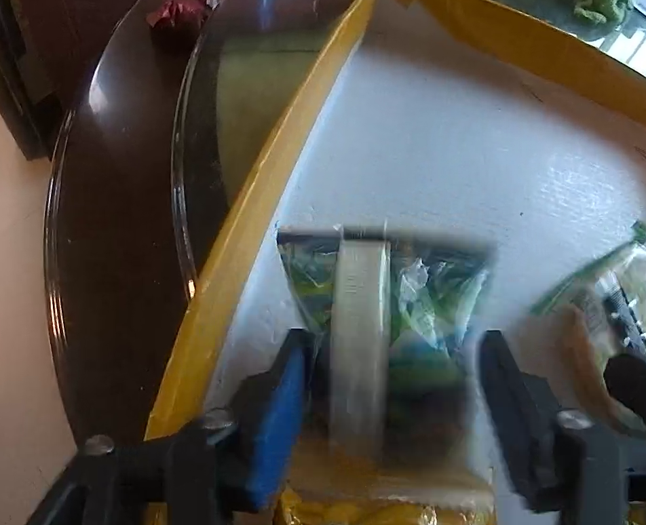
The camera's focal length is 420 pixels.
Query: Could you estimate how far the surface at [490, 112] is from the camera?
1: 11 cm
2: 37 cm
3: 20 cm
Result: 3
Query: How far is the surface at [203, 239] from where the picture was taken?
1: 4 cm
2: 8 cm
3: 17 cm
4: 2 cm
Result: 3
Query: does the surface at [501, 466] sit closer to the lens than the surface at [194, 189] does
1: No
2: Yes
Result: 2
